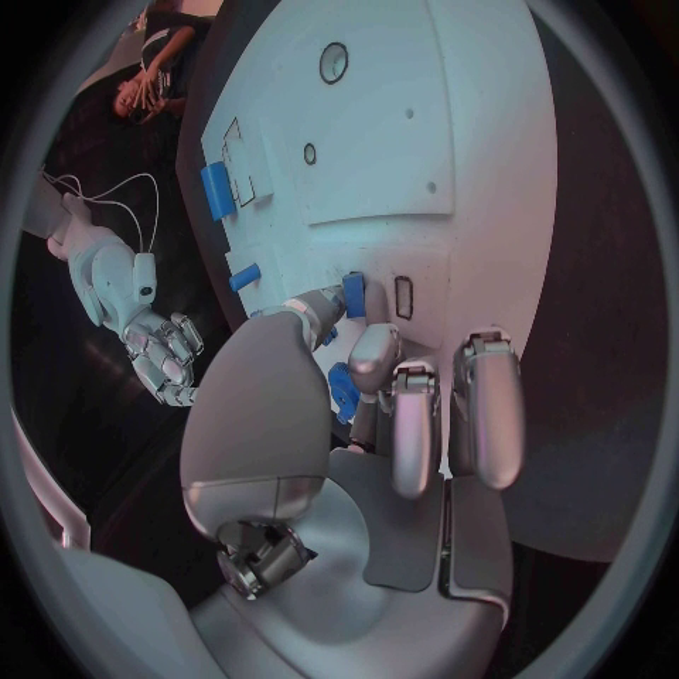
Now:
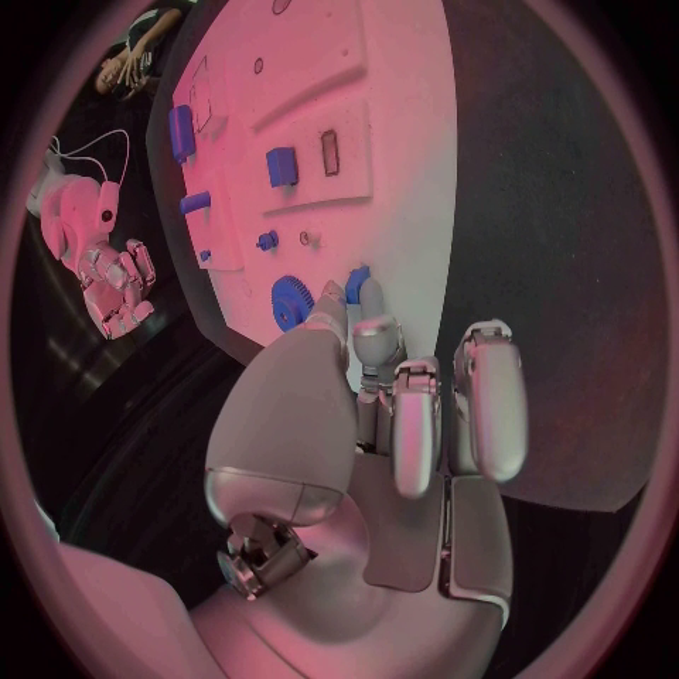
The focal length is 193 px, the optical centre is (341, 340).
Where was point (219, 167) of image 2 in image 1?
[267, 242]
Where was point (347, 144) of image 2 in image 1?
[423, 296]
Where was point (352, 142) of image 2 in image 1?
[430, 295]
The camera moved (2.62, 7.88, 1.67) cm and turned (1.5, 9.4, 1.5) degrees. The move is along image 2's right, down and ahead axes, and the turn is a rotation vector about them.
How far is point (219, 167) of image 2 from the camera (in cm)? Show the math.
In image 1: (267, 242)
Lens distortion: too large to triangulate
Depth by eye ≈ 15.6 cm
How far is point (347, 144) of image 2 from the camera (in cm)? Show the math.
In image 1: (423, 296)
Lens distortion: small
With the camera's turn undone = (423, 296) rotated by (-1.5, -9.4, -1.5) degrees = (386, 302)
Disparity in y = 302 − 144 = 158 px
Pixels from centre = 302 − 340 = -38 px
Depth = (focal length × move down − pixels from centre × move ahead) ÷ disparity = (193 × 7.88 − (-38) × 1.67) ÷ 158 = (1520.84 − (-63.46)) ÷ 158 = 1584.3 ÷ 158 = 10.0 cm
